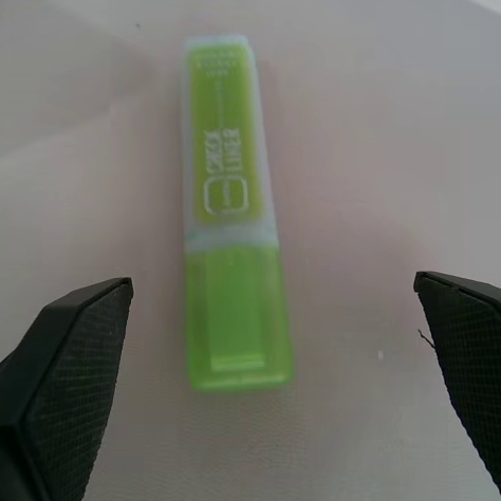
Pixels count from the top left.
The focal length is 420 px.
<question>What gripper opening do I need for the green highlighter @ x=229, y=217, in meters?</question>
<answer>0.025 metres.</answer>
